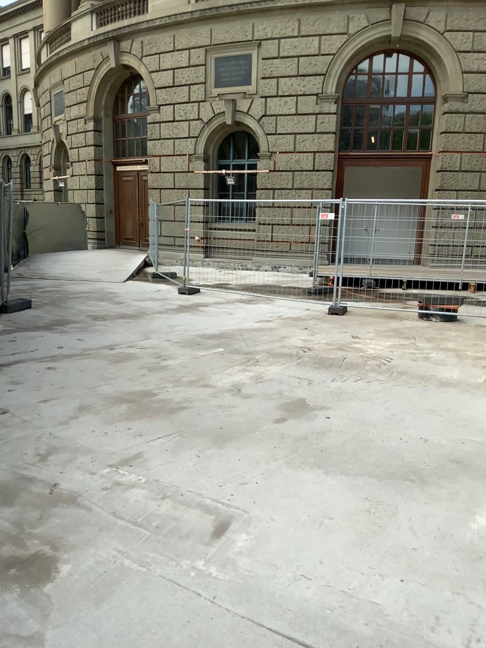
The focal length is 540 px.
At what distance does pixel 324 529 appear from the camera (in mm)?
2574

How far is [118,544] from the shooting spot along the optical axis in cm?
238

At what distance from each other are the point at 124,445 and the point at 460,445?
2.28 metres

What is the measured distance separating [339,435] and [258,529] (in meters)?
1.38

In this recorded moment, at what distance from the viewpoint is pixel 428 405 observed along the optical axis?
14.8 feet

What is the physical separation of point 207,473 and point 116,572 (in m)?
0.97

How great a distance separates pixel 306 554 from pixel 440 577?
0.56 m

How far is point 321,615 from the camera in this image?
6.57 feet

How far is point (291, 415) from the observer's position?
4145 mm

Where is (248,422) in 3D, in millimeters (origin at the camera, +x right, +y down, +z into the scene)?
(30, 740, 3949)

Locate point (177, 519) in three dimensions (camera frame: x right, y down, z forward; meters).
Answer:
(-0.32, 0.95, 2.60)

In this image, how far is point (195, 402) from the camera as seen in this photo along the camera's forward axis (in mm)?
4348

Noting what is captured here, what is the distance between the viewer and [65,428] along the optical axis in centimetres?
372

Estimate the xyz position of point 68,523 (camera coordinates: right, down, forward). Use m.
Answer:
(-0.83, 0.95, 2.53)

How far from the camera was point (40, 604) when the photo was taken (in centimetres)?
200

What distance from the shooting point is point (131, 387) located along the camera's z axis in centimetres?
467

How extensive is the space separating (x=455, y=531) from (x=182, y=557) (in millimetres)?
1332
